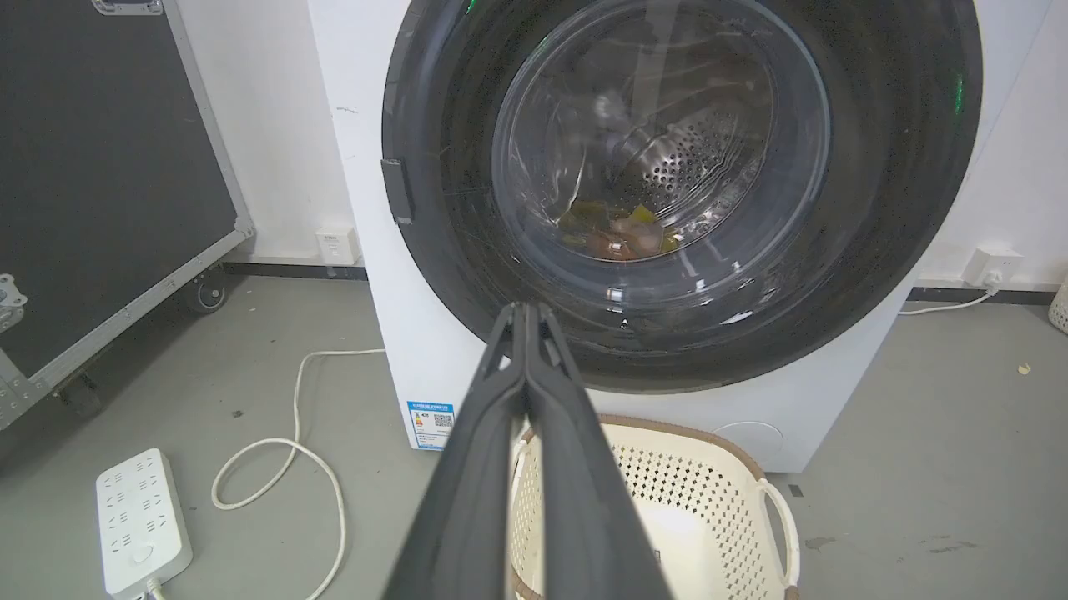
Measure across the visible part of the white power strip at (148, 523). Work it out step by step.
Actual size ≈ 11.1 cm
Edge pixels: (100, 536), (181, 515)
Size in pixels = √((181 − 100)² + (536 − 515)²) = 84 px
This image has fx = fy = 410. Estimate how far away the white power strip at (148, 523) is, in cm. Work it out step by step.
Depth = focal length × actual size ÷ size in pixels = 410 × 11.1 ÷ 84 = 54.2 cm
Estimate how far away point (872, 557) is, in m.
0.535
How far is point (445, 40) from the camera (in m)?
0.319
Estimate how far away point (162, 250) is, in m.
0.833
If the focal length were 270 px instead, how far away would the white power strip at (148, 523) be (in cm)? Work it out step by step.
Depth = focal length × actual size ÷ size in pixels = 270 × 11.1 ÷ 84 = 35.7 cm
